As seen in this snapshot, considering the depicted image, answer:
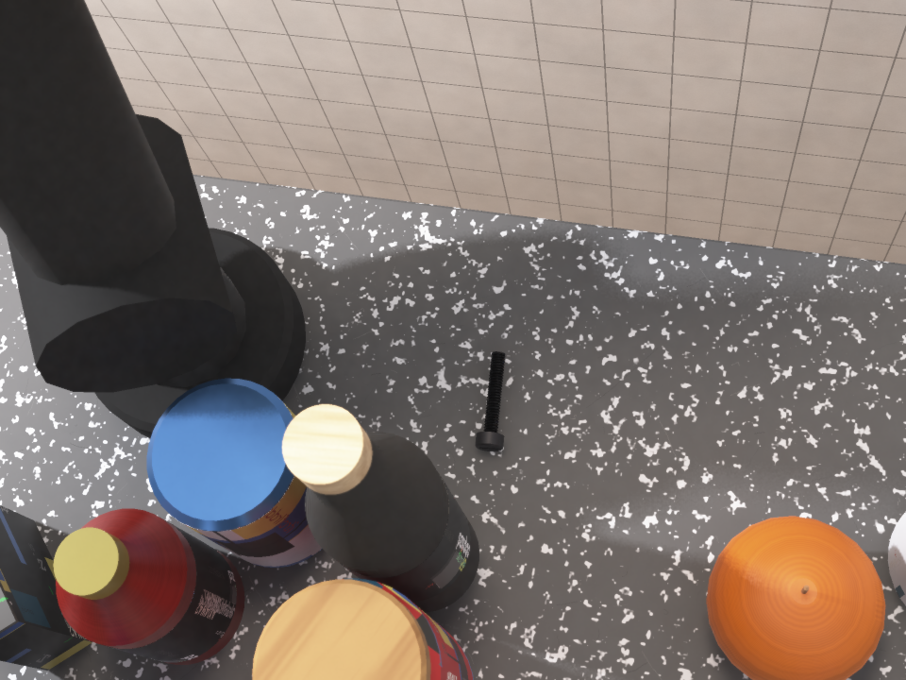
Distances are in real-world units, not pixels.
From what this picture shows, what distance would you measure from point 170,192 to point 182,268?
0.04 metres

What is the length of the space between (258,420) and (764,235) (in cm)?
55.3

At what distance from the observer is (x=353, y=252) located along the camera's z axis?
74.4 cm

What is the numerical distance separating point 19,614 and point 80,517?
4.18 inches

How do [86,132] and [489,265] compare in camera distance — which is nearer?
[86,132]

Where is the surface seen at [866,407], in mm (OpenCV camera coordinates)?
(218, 36, 673)

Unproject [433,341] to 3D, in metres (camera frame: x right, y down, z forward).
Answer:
(-0.011, 0.001, 0.719)

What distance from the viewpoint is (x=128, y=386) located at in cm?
63.0

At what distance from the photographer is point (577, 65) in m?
0.83

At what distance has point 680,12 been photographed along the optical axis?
0.75 metres

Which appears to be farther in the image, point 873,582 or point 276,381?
point 276,381

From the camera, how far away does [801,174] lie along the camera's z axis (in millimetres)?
910

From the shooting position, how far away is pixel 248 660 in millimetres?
673

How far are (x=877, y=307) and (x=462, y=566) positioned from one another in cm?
26.6

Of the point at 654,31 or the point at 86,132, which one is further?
the point at 654,31

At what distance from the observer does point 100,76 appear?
0.47 m

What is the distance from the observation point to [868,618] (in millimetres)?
576
